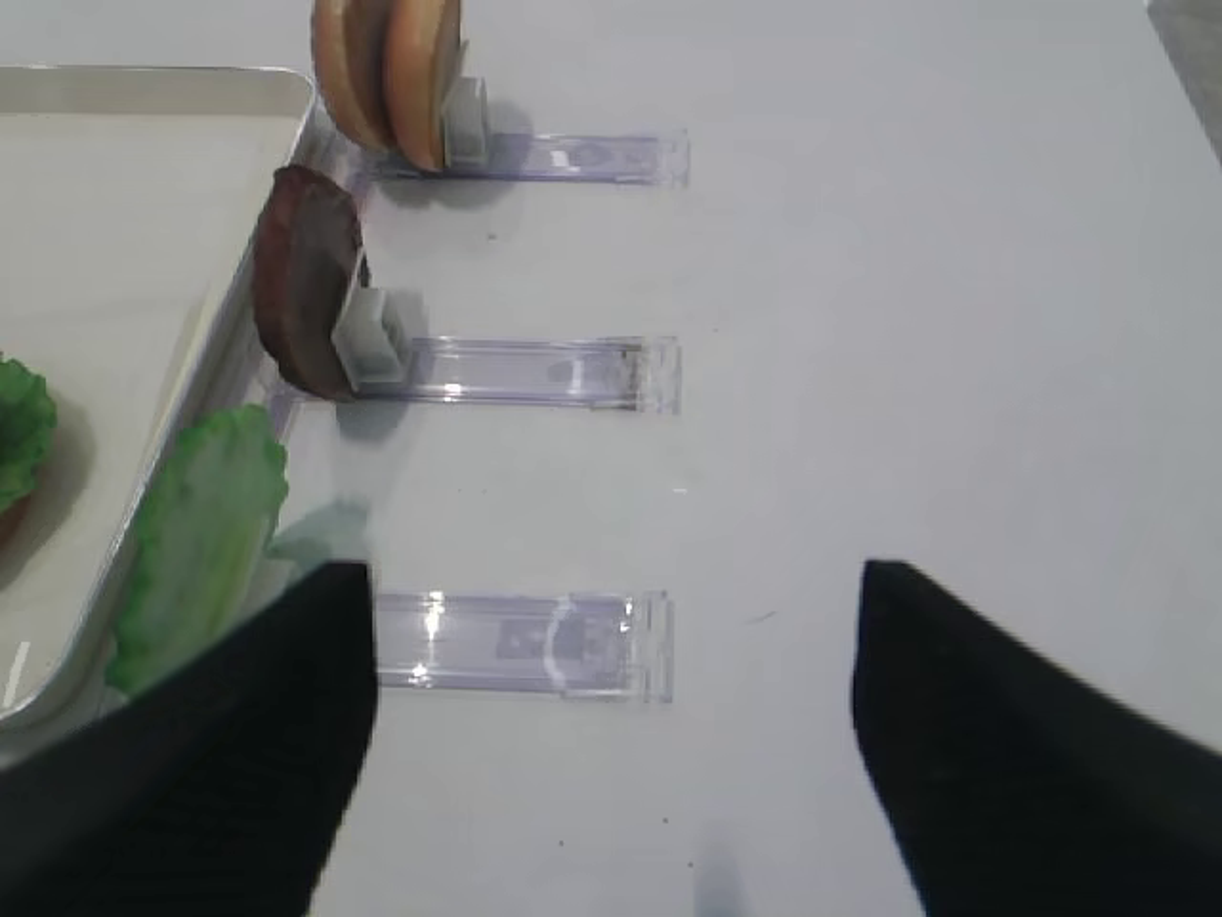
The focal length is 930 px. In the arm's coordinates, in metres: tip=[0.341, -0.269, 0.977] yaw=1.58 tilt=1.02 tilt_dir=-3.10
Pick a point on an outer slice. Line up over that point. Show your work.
Outer slice: pixel (409, 42)
Where the gripper would land: (639, 896)
Error right in the image: about -0.086 m
Error up in the image: about 0.300 m
Image right, in the arm's axes = (cos(yaw), sin(yaw)) = (cos(1.58), sin(1.58)) = (-0.009, 1.000)
Image up, in the arm's axes = (-sin(yaw), cos(yaw)) = (-1.000, -0.009)
Move = error right * image right + error up * image up = -0.086 * (-0.009, 1.000) + 0.300 * (-1.000, -0.009) = (-0.299, -0.089) m
New position = tip + move = (0.341, -0.269) + (-0.299, -0.089) = (0.042, -0.358) m
Distance to move = sqrt((-0.299)^2 + (-0.089)^2) = 0.312 m
Lined up before the move (within 0.02 m)? 0.312 >= 0.02, so no
